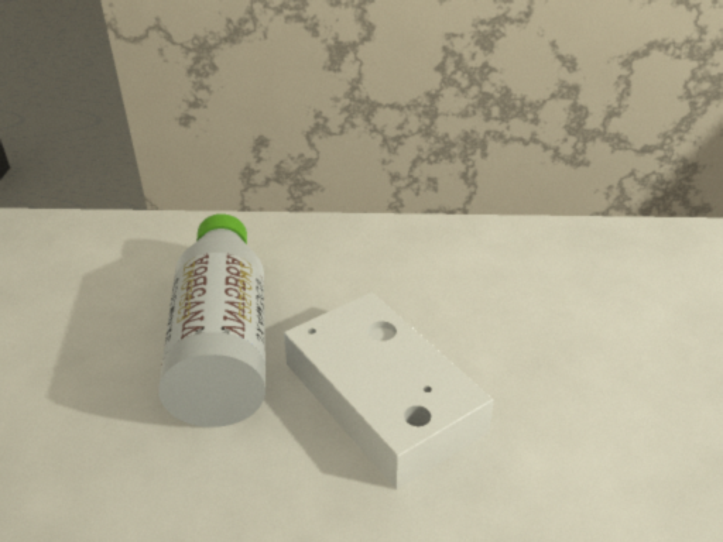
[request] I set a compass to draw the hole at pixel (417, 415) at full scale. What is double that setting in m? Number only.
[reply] 0.013
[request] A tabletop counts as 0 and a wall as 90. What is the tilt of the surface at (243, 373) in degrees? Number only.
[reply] 90
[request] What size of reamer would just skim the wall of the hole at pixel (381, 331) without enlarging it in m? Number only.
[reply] 0.015
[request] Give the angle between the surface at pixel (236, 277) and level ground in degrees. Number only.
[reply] 30
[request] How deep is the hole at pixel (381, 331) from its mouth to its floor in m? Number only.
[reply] 0.005
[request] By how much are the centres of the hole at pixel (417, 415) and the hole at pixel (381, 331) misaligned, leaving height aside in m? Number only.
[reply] 0.059
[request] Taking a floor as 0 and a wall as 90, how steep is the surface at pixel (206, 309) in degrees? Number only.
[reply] 2
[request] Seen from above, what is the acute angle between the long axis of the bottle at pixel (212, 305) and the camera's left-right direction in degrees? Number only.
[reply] 83
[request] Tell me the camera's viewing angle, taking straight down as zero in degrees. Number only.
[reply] 52
